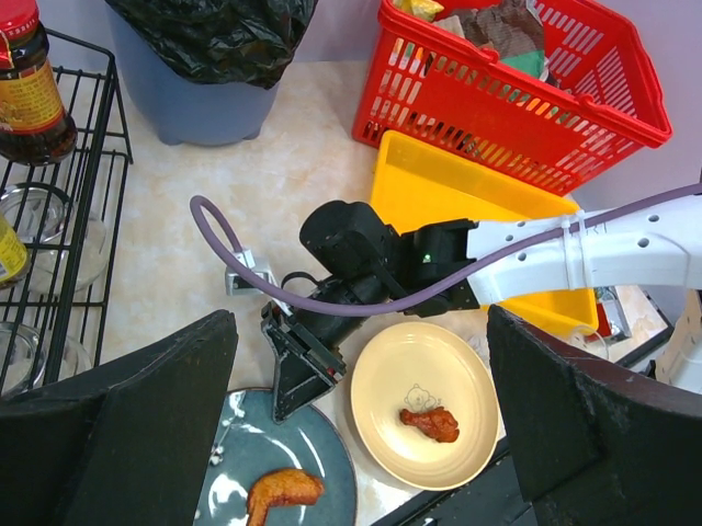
Question: Along the approach direction, how far must the gripper still advance to reach the red-lidded jar located at [37, 130]?
Answer: 22.0 cm.

Question: Along the tool's pointing axis, how far past the tip is the plate located at [418, 367]?
Answer: 17.6 cm.

Question: I'm aiming for the plate located at [418, 367]: left or right from here?
Answer: Right.

Question: left/right distance from the fingertips to the red-lidded jar located at [37, 130]
Answer: Left 26.2 cm.

